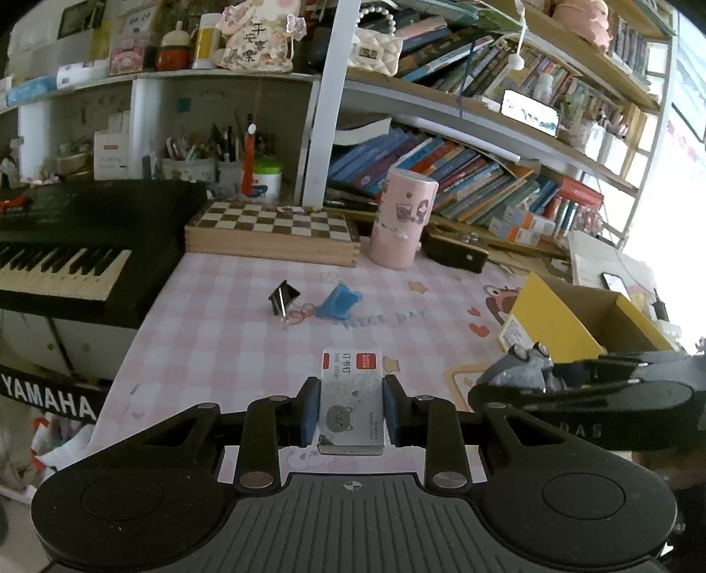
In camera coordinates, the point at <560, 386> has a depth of 19.2cm.
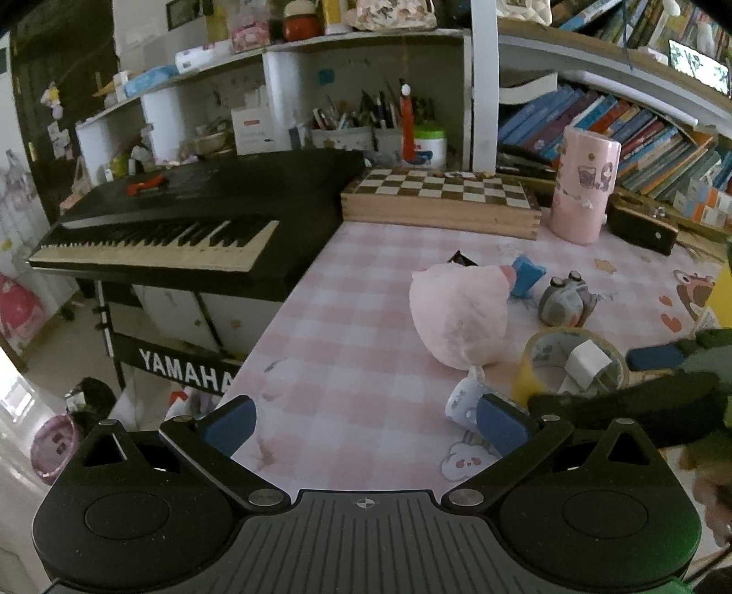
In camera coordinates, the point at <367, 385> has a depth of 27.1cm.
